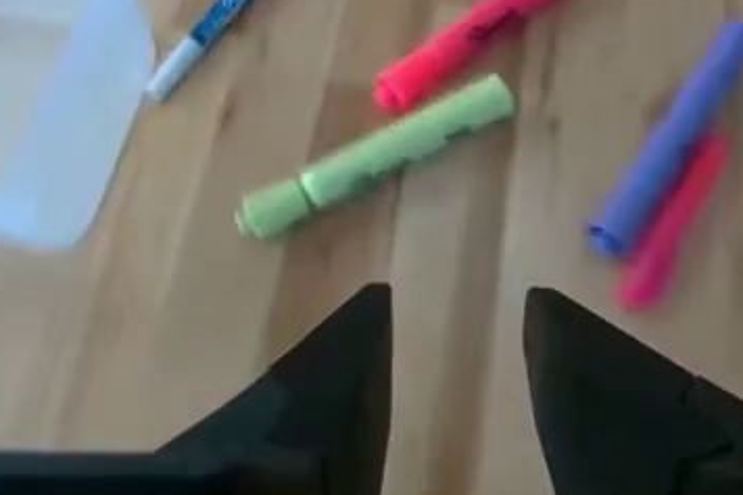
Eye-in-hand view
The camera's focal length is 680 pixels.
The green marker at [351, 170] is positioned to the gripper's left.
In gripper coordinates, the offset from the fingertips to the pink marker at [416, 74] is 0.008 m left, 0.009 m up and 0.196 m forward.
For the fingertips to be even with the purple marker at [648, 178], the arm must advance 0.157 m.
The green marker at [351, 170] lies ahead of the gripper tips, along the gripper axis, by 0.166 m.
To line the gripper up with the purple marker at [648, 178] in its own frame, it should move 0.083 m right and 0.025 m down.
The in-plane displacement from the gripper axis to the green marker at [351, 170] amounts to 0.034 m left and 0.025 m down.
